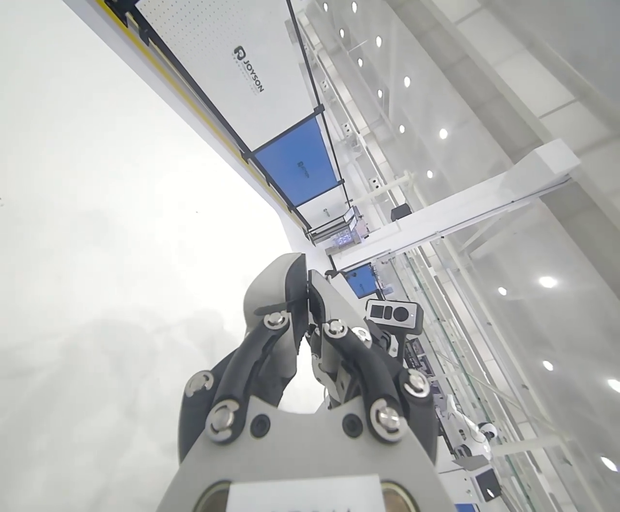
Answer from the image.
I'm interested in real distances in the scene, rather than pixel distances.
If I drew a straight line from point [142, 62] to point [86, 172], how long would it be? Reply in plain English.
Around 1.97m, point to point.
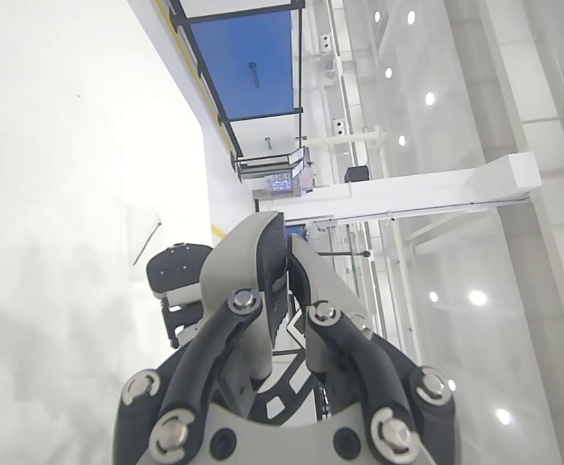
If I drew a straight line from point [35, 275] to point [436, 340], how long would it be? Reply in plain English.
Around 4.70m, point to point.
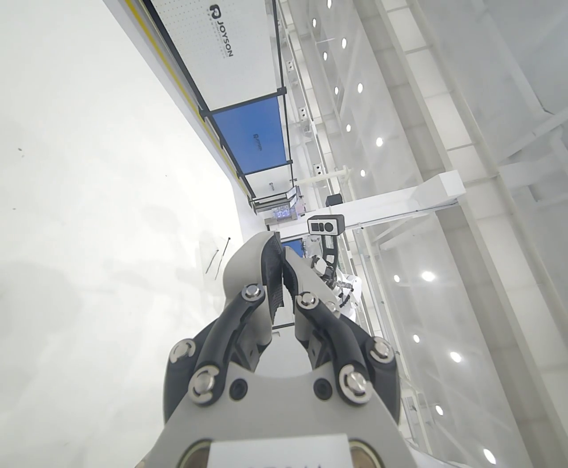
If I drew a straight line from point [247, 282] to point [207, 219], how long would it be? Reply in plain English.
Around 0.45m, point to point.
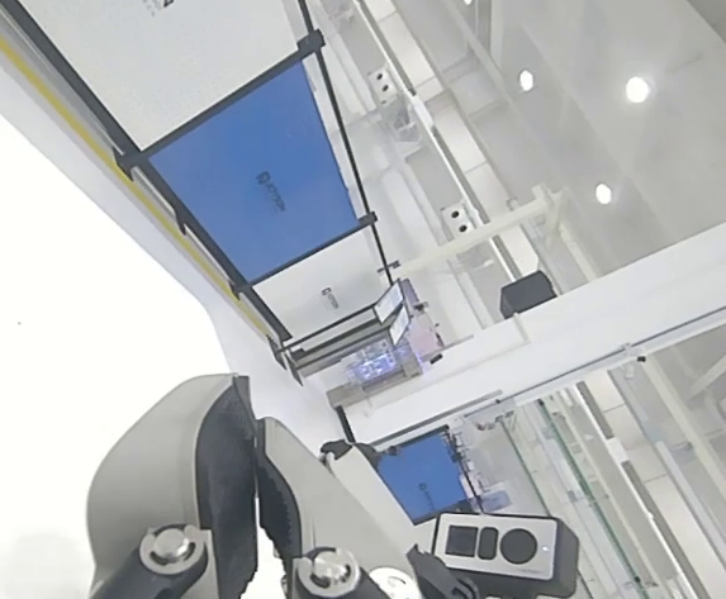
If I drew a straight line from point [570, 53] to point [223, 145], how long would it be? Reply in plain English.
Around 2.61m, point to point.
